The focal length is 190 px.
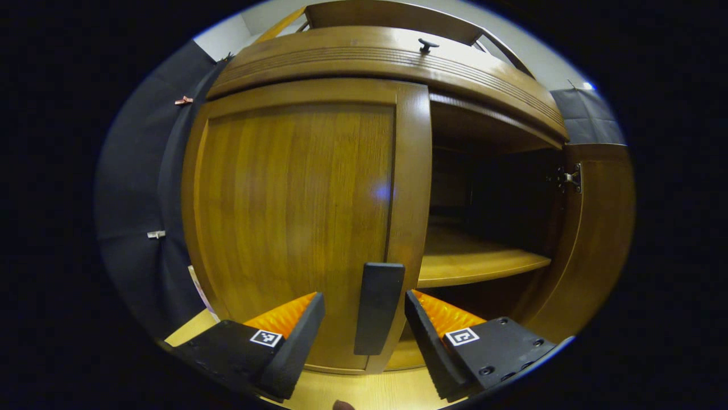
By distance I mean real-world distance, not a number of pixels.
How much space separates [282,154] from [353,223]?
94 mm

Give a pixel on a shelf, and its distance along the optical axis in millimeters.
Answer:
(478, 265), 192 millimeters

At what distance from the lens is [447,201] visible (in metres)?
0.517

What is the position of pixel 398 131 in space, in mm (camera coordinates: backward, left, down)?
(-143, -32, -76)

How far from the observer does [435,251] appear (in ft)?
0.848

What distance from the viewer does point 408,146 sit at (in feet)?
0.476

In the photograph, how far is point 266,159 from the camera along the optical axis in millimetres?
146

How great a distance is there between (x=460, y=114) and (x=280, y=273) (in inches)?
11.40

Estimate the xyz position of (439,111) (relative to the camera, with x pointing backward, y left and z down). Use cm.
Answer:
(-17.6, -9.3, -13.2)

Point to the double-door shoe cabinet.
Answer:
(364, 56)

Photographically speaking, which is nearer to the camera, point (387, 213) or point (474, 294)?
point (387, 213)

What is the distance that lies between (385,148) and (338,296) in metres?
0.167

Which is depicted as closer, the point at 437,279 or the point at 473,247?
the point at 437,279

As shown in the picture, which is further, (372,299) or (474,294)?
(474,294)

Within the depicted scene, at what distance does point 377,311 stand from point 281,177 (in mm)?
163

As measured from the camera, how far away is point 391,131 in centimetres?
14.5

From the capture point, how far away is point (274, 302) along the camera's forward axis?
167mm

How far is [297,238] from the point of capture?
156 mm

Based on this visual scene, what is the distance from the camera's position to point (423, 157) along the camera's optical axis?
0.482ft
